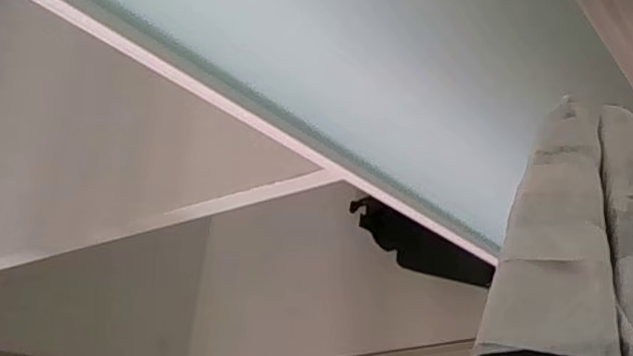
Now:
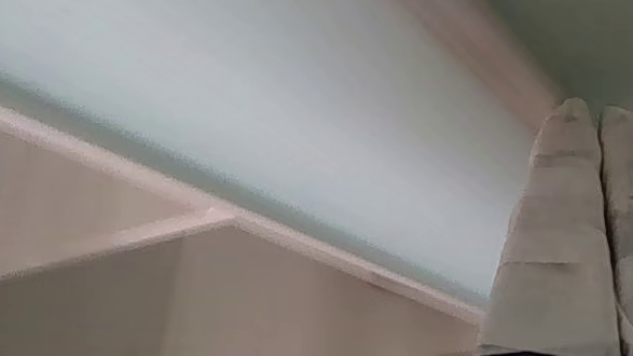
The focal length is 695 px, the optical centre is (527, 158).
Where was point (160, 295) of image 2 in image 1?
[187, 283]
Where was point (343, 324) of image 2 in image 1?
[367, 309]
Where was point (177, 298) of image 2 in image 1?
[203, 287]
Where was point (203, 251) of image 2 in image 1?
[227, 242]
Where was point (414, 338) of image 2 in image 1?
[436, 322]
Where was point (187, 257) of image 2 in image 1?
[212, 248]
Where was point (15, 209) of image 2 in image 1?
[82, 188]
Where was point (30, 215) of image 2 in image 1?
[97, 193]
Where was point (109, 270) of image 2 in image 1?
[140, 258]
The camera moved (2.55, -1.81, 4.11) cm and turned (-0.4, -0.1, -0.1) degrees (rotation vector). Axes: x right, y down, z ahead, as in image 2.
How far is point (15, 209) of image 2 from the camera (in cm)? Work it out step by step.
Same point in image 1: (82, 188)
Lens distortion: small
Without the rotation = (82, 188) rotated by (0.4, 0.1, 0.1) degrees = (84, 182)
Parallax in x = 84 - 15 = 69 px
Pixels from centre = 84 - 527 = -443 px
Depth = (focal length * move right - pixels from centre * move ahead) / parallax = (695 * 2.55 - (-443) * 4.11) / 69 = (1772.25 - (-1820.73)) / 69 = 3592.98 / 69 = 52.1 cm
